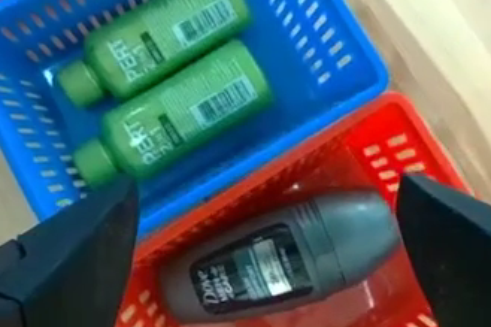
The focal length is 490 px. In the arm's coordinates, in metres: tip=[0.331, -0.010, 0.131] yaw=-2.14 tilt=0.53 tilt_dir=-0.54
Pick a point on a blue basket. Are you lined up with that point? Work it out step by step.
Blue basket: pixel (339, 48)
Going straight down, the gripper lands at: (261, 204)
Error right in the image ≈ 0.036 m
Error up in the image ≈ 0.070 m
Image right, in the arm's axes = (cos(yaw), sin(yaw)) = (cos(-2.14), sin(-2.14)) = (-0.539, -0.842)
Image up, in the arm's axes = (-sin(yaw), cos(yaw)) = (0.842, -0.539)
Move = error right × image right + error up × image up = 0.036 × (-0.539, -0.842) + 0.070 × (0.842, -0.539) = (0.040, -0.068) m
Target = tip + move = (0.331, -0.010) + (0.040, -0.068) = (0.371, -0.078) m
Distance to move = √(0.040² + (-0.068)²) = 0.079 m
Lined up (within 0.02 m)? 0.079 ≥ 0.02, so no
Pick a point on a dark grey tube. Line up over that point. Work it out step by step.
Dark grey tube: pixel (279, 257)
Going straight down, the gripper lands at: (261, 204)
Error right in the image ≈ 0.007 m
Error up in the image ≈ -0.022 m
Image right, in the arm's axes = (cos(yaw), sin(yaw)) = (cos(-2.14), sin(-2.14)) = (-0.539, -0.842)
Image up, in the arm's axes = (-sin(yaw), cos(yaw)) = (0.842, -0.539)
Move = error right × image right + error up × image up = 0.007 × (-0.539, -0.842) + (-0.022) × (0.842, -0.539) = (-0.022, 0.006) m
Target = tip + move = (0.331, -0.010) + (-0.022, 0.006) = (0.309, -0.004) m
Distance to move = √((-0.022)² + 0.006²) = 0.023 m
Lined up to begin with (within 0.02 m)? 0.023 ≥ 0.02, so no
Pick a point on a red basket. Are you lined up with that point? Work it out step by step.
Red basket: pixel (414, 317)
Going straight down, the gripper lands at: (261, 204)
Error right in the image ≈ 0.076 m
Error up in the image ≈ -0.054 m
Image right, in the arm's axes = (cos(yaw), sin(yaw)) = (cos(-2.14), sin(-2.14)) = (-0.539, -0.842)
Image up, in the arm's axes = (-sin(yaw), cos(yaw)) = (0.842, -0.539)
Move = error right × image right + error up × image up = 0.076 × (-0.539, -0.842) + (-0.054) × (0.842, -0.539) = (-0.086, -0.035) m
Target = tip + move = (0.331, -0.010) + (-0.086, -0.035) = (0.245, -0.045) m
Distance to move = √((-0.086)² + (-0.035)²) = 0.093 m
Lined up (within 0.02 m)? 0.093 ≥ 0.02, so no
